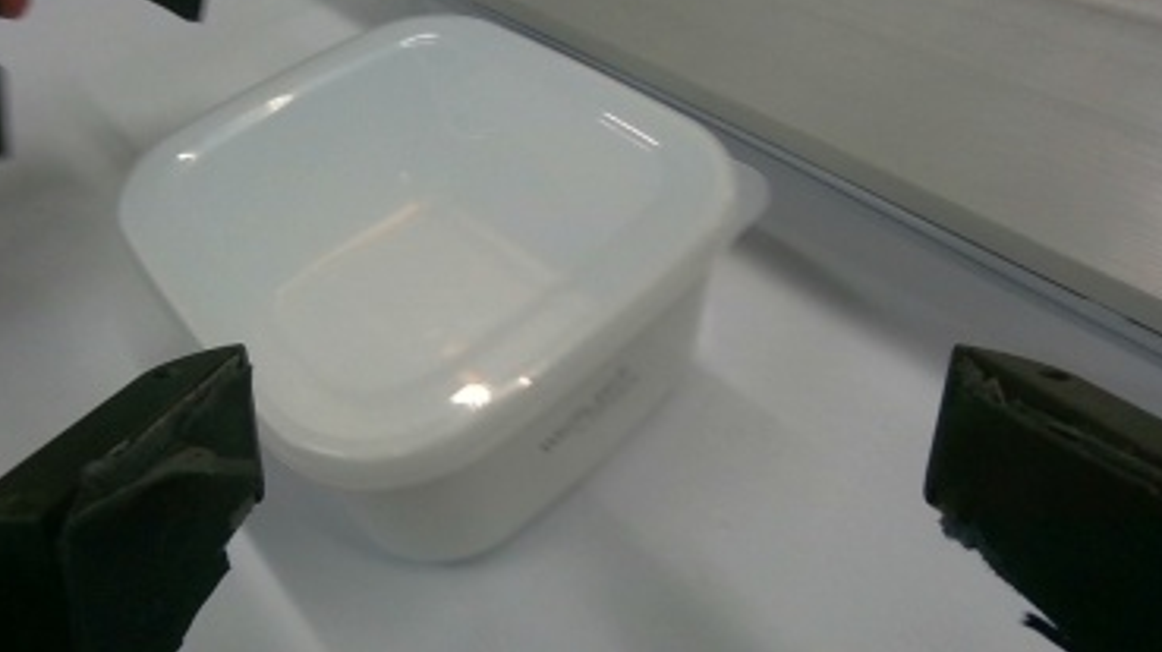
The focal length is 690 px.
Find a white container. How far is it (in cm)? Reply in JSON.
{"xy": [505, 335], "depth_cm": 12.4}
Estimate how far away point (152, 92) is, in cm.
30.9
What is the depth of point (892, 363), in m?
0.185
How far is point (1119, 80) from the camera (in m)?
0.224
